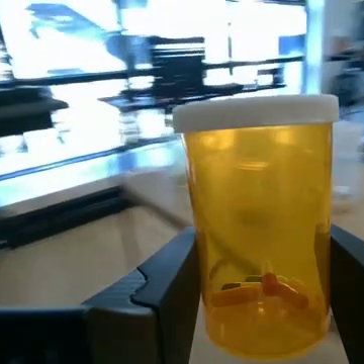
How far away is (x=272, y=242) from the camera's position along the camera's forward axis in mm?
81

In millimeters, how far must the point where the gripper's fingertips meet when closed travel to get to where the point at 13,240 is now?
501

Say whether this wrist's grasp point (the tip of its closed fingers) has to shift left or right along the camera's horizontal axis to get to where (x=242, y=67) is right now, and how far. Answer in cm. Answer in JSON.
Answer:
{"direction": "right", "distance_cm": 52.8}

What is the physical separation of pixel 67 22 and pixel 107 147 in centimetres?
100.1

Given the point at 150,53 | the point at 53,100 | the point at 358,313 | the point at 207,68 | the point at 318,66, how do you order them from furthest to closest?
the point at 318,66 > the point at 207,68 > the point at 150,53 > the point at 53,100 > the point at 358,313

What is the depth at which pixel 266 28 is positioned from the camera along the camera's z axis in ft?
9.54

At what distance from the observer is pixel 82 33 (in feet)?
8.32

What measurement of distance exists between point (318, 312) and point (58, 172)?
10.503 ft

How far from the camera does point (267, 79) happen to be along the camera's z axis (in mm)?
3043

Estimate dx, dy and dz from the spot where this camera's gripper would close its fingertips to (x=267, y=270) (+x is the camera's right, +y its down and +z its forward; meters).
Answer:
(-0.005, 0.004, -0.024)

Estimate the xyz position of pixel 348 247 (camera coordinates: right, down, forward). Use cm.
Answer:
(4.3, 1.7, 8.0)

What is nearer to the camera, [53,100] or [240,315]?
[240,315]

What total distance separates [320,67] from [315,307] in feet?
11.49

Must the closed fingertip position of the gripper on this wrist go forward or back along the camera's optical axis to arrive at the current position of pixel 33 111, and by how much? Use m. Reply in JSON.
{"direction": "forward", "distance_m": 0.764}

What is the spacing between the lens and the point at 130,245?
49.5 centimetres

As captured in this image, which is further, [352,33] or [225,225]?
[352,33]

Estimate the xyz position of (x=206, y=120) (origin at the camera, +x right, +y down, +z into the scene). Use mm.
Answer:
(6, -15, 80)

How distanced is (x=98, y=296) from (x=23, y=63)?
2823 mm

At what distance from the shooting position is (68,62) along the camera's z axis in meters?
2.58

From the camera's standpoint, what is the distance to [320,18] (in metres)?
2.92

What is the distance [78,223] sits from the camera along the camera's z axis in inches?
22.41

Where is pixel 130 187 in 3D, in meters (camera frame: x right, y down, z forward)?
(-0.045, 0.005, 0.309)

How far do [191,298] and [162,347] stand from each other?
0.077ft

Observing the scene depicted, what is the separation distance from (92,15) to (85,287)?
8.366ft

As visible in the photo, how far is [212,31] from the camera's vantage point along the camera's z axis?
2.77 m

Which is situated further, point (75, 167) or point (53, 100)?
point (75, 167)

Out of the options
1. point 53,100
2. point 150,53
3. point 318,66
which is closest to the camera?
point 53,100
